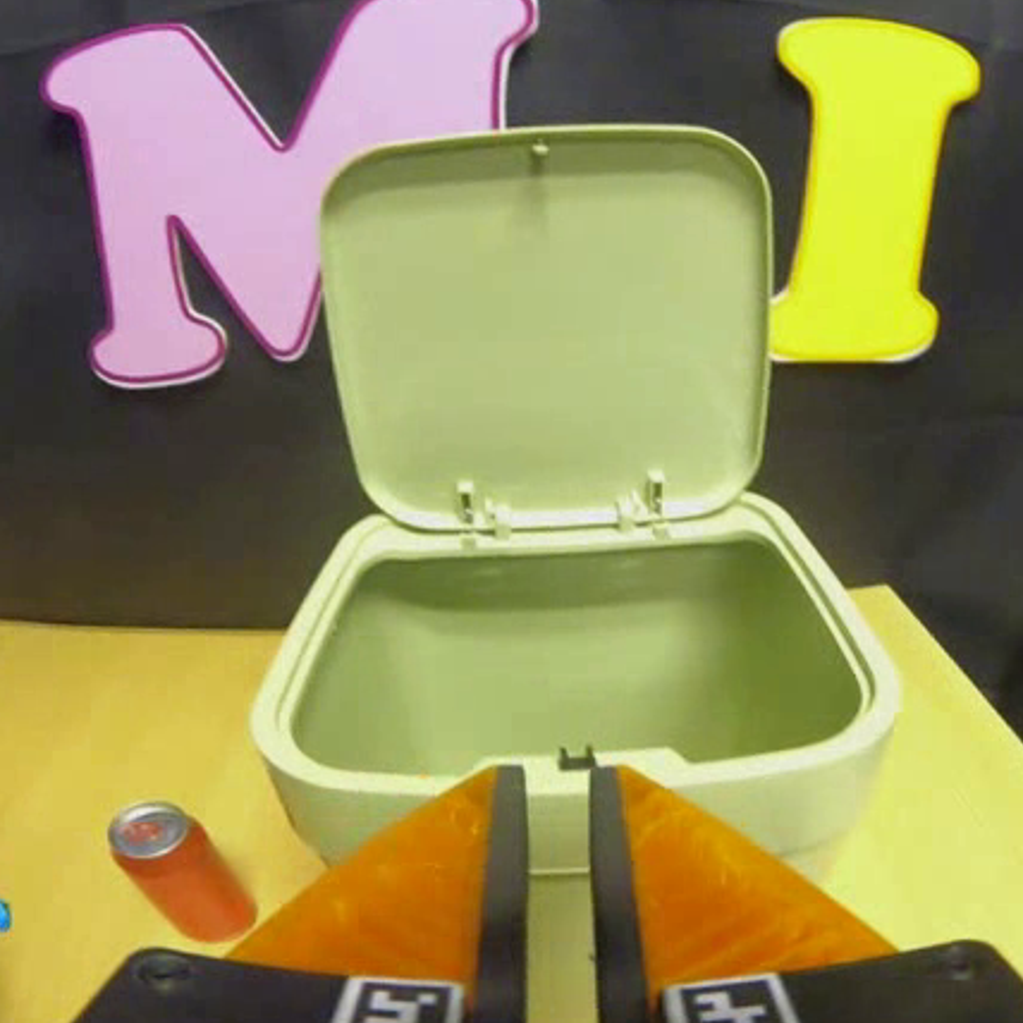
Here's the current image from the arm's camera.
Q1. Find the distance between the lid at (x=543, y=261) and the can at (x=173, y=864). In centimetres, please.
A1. 41.4 centimetres

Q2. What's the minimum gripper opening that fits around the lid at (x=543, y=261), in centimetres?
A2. 18.8 centimetres

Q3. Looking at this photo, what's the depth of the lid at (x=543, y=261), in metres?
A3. 0.306 metres

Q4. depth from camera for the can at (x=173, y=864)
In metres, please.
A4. 0.340 metres

